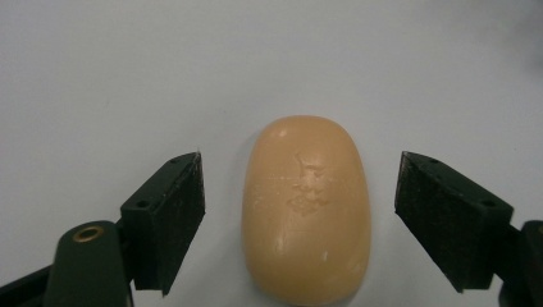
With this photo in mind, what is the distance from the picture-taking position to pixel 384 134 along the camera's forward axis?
167mm

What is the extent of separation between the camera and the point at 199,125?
0.572 ft

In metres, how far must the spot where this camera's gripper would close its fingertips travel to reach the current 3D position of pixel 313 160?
0.021

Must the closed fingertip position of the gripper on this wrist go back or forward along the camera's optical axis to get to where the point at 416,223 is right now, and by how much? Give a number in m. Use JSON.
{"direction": "back", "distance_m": 0.026}

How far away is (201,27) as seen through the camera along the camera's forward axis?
0.228m

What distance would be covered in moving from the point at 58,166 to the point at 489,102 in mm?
269

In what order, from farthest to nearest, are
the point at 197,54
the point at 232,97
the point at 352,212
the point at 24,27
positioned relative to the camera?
the point at 24,27
the point at 197,54
the point at 232,97
the point at 352,212

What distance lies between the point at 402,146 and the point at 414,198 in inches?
3.22

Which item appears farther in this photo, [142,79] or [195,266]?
[142,79]

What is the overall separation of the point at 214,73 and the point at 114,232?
0.503ft

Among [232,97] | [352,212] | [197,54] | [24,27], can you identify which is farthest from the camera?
[24,27]

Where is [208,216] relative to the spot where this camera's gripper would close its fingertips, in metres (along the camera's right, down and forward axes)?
(-0.042, 0.025, 0.030)

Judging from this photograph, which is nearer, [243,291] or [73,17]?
[243,291]

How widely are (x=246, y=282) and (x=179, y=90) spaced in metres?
0.132

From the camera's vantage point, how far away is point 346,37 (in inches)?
8.48

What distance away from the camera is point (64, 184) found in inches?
6.11

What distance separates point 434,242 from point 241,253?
0.084 metres

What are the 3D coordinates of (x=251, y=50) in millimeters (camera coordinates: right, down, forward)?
(-15, -79, 211)

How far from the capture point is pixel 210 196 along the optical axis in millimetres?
149

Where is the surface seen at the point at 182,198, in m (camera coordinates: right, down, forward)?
(-0.026, 0.013, 0.081)

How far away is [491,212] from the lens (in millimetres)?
64

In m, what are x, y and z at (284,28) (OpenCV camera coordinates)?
(0.011, -0.101, 0.223)

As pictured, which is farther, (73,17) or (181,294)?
(73,17)

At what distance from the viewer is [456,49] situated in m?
0.205

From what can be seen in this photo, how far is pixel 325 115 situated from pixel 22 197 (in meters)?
0.180

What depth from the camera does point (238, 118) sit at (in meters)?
0.177

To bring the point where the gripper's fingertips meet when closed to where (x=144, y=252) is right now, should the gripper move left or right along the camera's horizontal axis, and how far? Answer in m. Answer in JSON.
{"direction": "left", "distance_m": 0.041}
